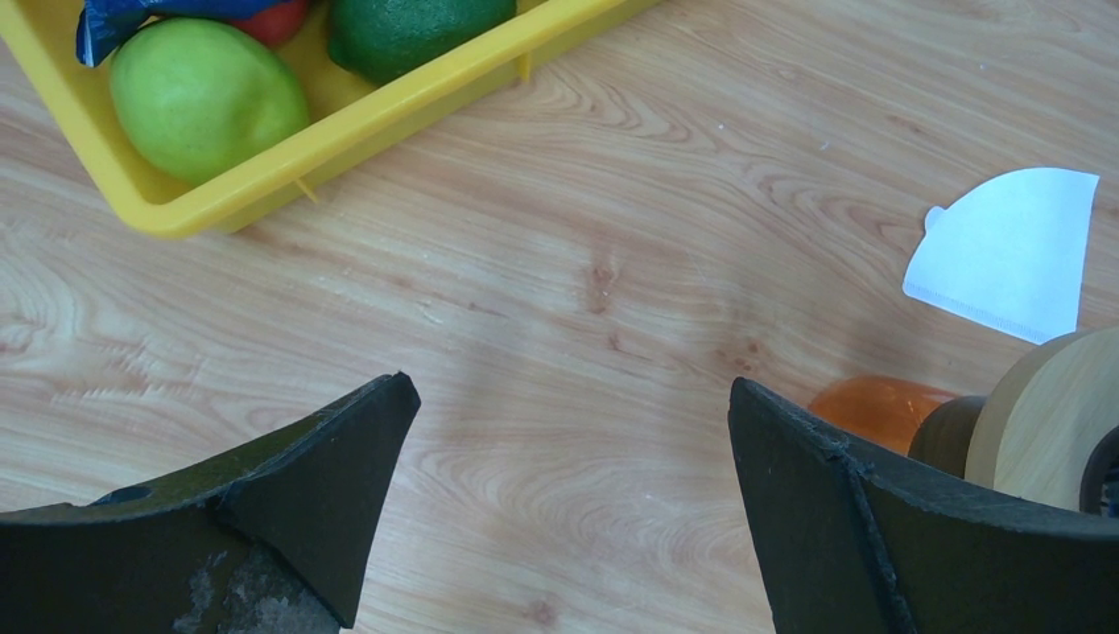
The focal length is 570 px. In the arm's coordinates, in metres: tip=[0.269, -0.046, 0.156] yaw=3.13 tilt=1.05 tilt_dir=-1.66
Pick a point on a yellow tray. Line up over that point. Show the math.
Yellow tray: pixel (367, 118)
Spot straight below the gripper: (527, 399)
Error right in the picture ≈ -0.073 m
Error up in the picture ≈ 0.113 m
Picture right, in the arm's axes = (cos(yaw), sin(yaw)) = (cos(3.13), sin(3.13)) = (-1.000, 0.012)
Picture up, in the arm's axes = (-sin(yaw), cos(yaw)) = (-0.012, -1.000)
Move = error right × picture right + error up × picture up = -0.073 × (-1.000, 0.012) + 0.113 × (-0.012, -1.000) = (0.072, -0.114) m
New position = tip + move = (0.269, -0.046) + (0.072, -0.114) = (0.341, -0.160) m
Distance to move = √(0.072² + (-0.114)²) = 0.135 m
Lined up already (within 0.02 m)? 0.135 ≥ 0.02, so no
